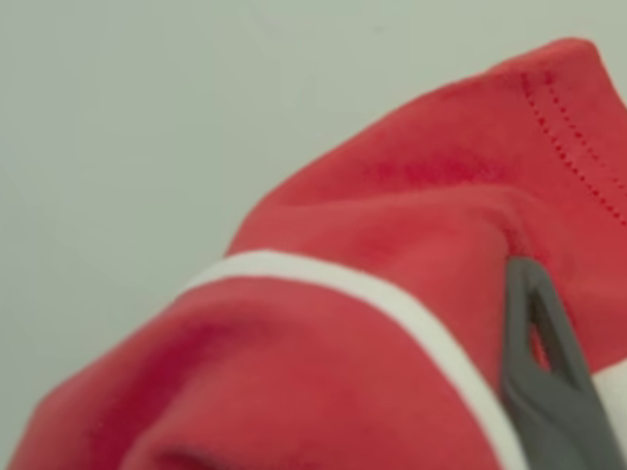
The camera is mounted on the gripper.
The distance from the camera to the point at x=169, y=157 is 619 millimeters.
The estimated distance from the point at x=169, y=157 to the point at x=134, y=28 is 98 millimeters.
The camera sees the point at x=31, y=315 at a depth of 631 millimeters.
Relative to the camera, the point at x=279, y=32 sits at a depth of 595 millimeters.
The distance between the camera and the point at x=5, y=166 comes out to 621 millimeters.
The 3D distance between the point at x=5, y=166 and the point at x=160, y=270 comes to 137 millimeters.
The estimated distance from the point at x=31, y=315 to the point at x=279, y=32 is 300 millimeters.
